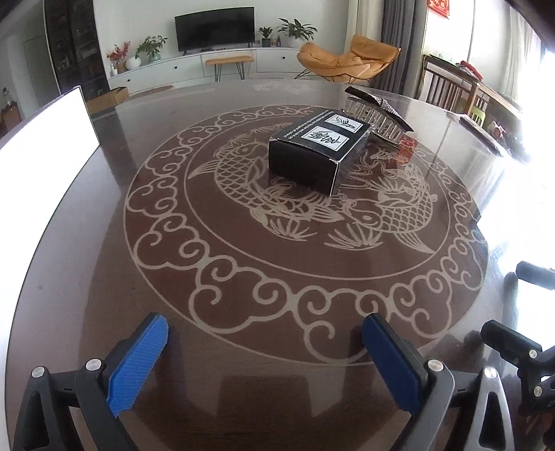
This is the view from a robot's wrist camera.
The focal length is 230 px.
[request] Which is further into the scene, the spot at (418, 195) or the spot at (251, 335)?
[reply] The spot at (418, 195)
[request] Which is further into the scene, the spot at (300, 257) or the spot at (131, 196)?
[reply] The spot at (131, 196)
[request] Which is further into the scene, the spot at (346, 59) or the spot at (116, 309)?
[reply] The spot at (346, 59)
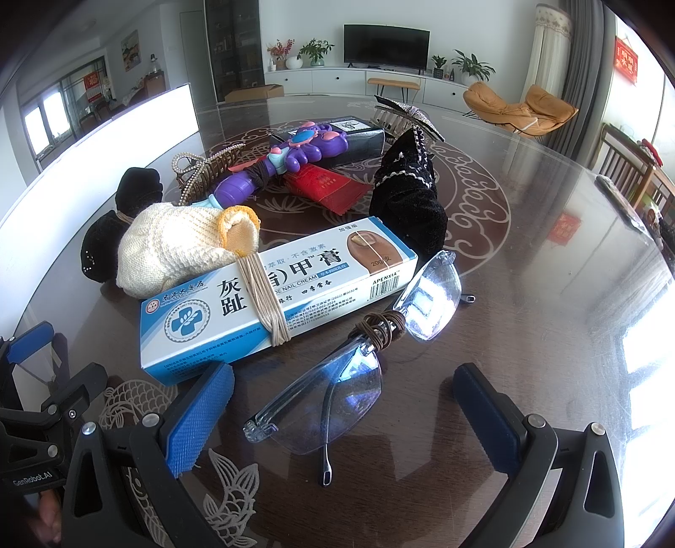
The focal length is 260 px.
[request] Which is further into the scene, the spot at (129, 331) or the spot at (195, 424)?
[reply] The spot at (129, 331)
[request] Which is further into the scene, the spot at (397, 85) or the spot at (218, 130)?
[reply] The spot at (397, 85)
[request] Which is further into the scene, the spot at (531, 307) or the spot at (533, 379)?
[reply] The spot at (531, 307)
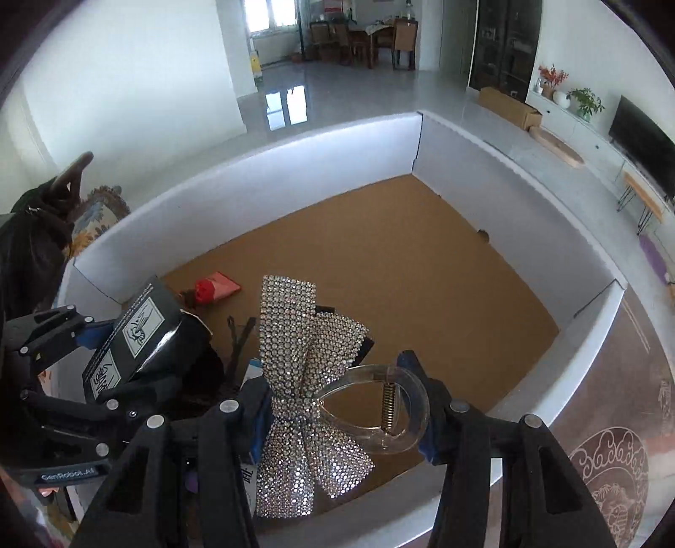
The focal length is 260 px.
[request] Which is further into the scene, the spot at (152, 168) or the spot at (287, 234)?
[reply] The spot at (152, 168)
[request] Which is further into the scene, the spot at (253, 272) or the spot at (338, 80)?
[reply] The spot at (338, 80)
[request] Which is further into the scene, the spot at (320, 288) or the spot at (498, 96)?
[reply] The spot at (498, 96)
